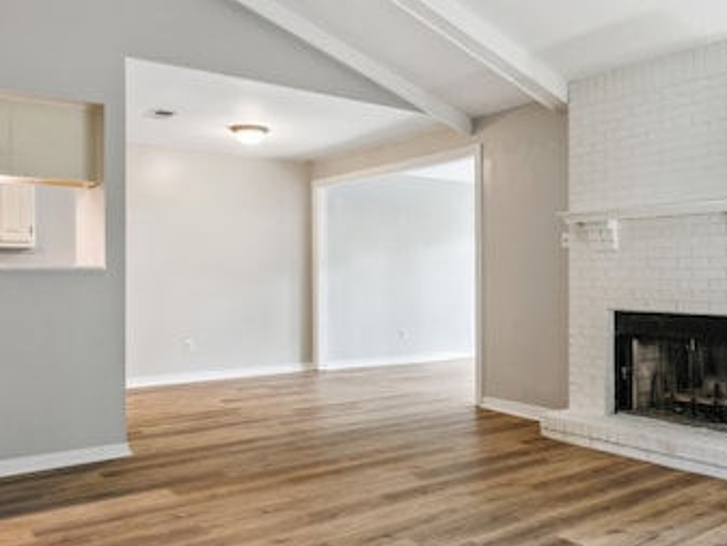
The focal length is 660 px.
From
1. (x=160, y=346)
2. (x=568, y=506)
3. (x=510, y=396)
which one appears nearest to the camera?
(x=568, y=506)

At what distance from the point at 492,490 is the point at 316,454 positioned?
1.32m

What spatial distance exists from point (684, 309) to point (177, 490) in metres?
3.39

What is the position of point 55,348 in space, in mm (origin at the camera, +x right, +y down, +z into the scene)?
(-1952, 484, 4225)

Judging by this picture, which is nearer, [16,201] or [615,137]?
[615,137]

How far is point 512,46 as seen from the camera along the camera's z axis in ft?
15.6

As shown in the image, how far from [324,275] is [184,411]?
3058 millimetres

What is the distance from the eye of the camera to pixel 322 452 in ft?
14.7

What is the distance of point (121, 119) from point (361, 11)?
188cm

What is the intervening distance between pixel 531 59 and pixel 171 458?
149 inches

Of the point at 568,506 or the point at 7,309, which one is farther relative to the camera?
the point at 7,309

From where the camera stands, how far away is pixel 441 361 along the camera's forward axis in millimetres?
9306

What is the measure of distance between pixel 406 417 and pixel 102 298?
2.62 metres

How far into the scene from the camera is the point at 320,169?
8.41 m

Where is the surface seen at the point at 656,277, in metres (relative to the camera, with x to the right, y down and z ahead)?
(2.03, 0.03, 4.49)

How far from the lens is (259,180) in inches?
324

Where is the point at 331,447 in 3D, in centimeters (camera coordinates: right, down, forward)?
(-22, 123, 459)

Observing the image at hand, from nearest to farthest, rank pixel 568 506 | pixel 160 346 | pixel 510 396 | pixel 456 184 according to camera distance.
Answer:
pixel 568 506 < pixel 510 396 < pixel 160 346 < pixel 456 184

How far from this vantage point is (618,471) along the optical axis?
3968 mm

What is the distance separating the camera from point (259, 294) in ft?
26.8

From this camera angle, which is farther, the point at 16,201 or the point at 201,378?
the point at 201,378

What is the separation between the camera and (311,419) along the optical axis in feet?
18.1

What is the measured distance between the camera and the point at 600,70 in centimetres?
481
